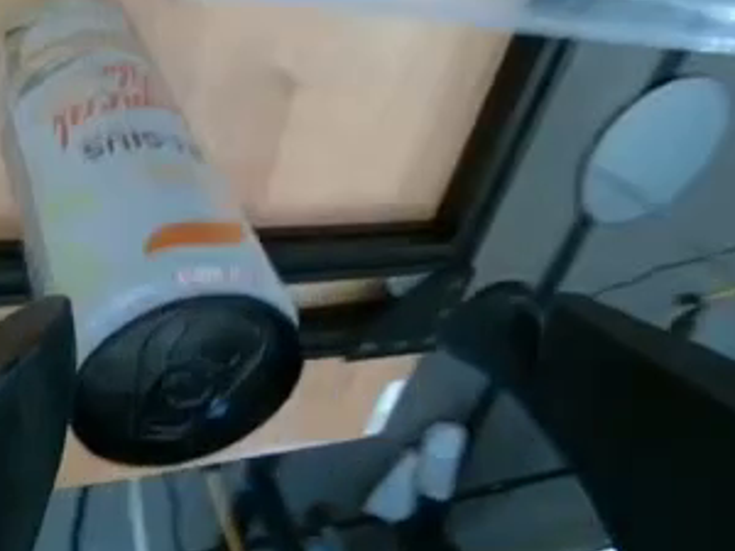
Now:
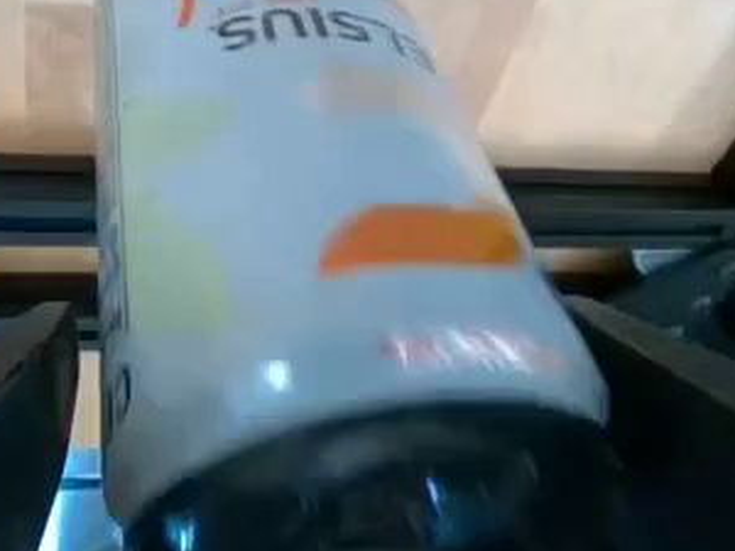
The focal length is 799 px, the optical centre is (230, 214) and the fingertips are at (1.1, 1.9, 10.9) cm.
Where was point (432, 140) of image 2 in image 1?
[198, 192]
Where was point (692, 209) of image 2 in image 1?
[423, 245]
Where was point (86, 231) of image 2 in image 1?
out of view
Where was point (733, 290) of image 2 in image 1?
[461, 301]
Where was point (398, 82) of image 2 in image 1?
[180, 167]
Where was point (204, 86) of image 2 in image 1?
[79, 183]
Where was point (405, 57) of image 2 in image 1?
[184, 153]
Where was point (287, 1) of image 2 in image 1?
[119, 129]
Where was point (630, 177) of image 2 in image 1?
[379, 227]
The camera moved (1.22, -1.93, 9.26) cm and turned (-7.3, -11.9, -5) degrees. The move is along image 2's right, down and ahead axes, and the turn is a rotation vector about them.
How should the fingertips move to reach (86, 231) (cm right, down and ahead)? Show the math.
Same point in image 1: out of view, so can't triangulate
Depth by eye ≈ 24.4 cm
Right of the camera = (x − centre x) × depth / focal length = (86 − 230) × 24.4 / 799 = -4.4 cm
Down from the camera = (y − centre y) × depth / focal length = (231 − 214) × 24.4 / 799 = 0.5 cm
From the fingertips = (right, down, depth) − fingertips = (-4.4, 0.5, 24.4) − (1.1, 1.9, 10.9) = (-5.5, -1.4, 13.5) cm
Between the fingers? no
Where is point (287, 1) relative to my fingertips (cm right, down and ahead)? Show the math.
Same point in image 1: (119, 129)
Lens distortion: small, but there's too little parallax to triangulate reliably
Depth by eye ≈ 10.4 cm
Right of the camera = (x − centre x) × depth / focal length = (287 − 230) × 10.4 / 799 = 0.7 cm
Down from the camera = (y − centre y) × depth / focal length = (1 − 214) × 10.4 / 799 = -2.8 cm
From the fingertips = (right, down, depth) − fingertips = (0.7, -2.8, 10.4) − (1.1, 1.9, 10.9) = (-0.4, -4.7, -0.5) cm
Between the fingers? no
